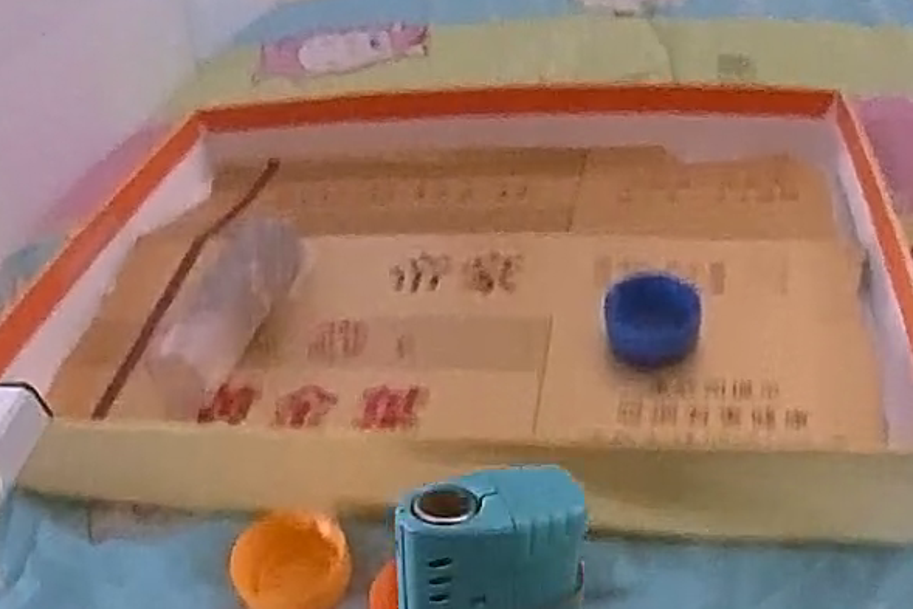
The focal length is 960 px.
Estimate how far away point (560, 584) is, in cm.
11.3
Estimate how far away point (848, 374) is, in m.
0.28
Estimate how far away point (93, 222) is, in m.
0.35
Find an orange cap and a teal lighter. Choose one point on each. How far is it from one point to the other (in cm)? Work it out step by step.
Orange cap: pixel (290, 566), depth ≈ 24.3 cm
Teal lighter: pixel (489, 544), depth ≈ 10.9 cm
Offset across the image ≈ 5.7 cm
Depth offset = 24.3 - 10.9 = 13.4 cm
Total distance = sqrt(offset across the image^2 + depth offset^2) = sqrt(5.7^2 + 13.4^2) = 14.6 cm
